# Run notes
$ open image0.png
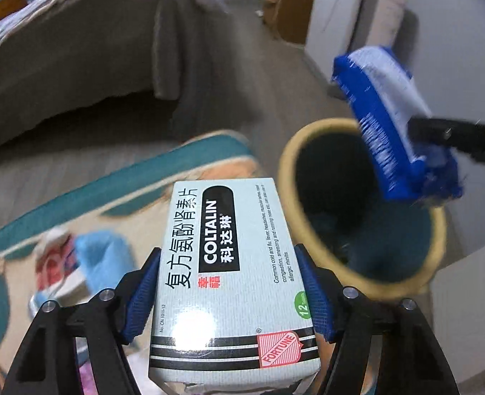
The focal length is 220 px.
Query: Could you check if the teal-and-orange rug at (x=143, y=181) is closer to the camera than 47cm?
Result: Yep
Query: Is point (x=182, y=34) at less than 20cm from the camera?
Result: Nope
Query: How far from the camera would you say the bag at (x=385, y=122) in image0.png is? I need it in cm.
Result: Approximately 11.9cm
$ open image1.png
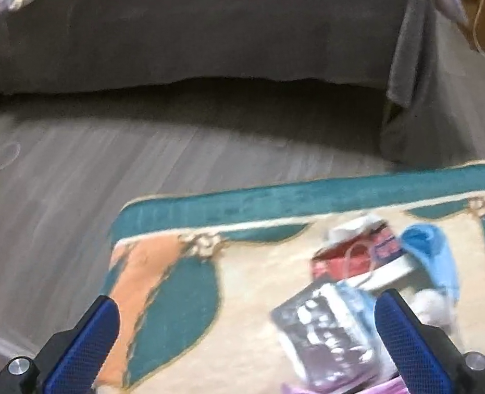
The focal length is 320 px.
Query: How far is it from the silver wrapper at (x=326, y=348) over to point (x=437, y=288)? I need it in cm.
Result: Approximately 10.9cm
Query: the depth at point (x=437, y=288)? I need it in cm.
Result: Approximately 23.1cm
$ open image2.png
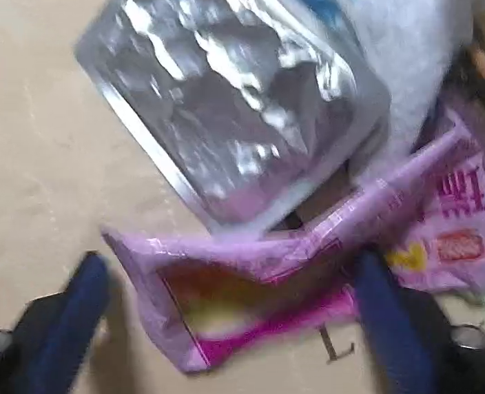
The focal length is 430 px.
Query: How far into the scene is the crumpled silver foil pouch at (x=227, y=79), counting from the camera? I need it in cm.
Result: Approximately 11.2cm
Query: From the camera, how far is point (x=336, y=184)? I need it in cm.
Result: Approximately 12.2cm
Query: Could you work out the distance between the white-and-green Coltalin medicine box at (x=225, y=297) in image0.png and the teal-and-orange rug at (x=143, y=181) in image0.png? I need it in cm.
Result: Approximately 20.0cm
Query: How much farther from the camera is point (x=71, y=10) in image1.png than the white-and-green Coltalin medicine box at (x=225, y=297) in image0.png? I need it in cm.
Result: 64.1cm
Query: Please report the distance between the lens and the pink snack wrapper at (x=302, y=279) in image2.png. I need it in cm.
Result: Approximately 11.9cm
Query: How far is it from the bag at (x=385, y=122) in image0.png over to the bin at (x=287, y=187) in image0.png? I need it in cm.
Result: Approximately 12.4cm
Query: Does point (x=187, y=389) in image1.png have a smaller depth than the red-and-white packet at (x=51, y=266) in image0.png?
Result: Nope
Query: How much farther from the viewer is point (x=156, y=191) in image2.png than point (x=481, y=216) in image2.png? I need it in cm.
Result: Approximately 2.7cm
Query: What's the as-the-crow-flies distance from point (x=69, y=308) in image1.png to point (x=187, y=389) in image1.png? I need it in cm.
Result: Approximately 42.7cm
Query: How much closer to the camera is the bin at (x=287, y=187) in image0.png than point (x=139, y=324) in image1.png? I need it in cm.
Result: 4.8cm
